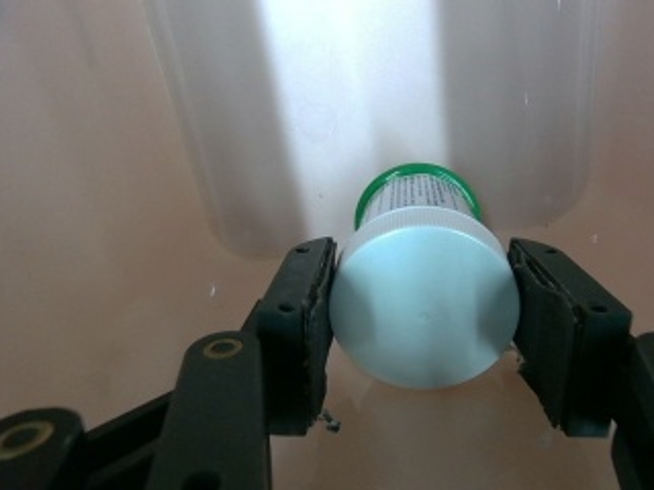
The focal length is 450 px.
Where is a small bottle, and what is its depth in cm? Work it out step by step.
Location: (424, 315)
Edges: (341, 257), (518, 301)
Size in pixels = √((518 − 341)² + (301 − 257)²) = 182 px
Real size ≈ 3.3 cm
Depth = focal length × real size / size in pixels = 450 × 3.3 / 182 = 8.2 cm
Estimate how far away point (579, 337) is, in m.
0.068
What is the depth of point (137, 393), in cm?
20.1
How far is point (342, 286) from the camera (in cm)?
8.0
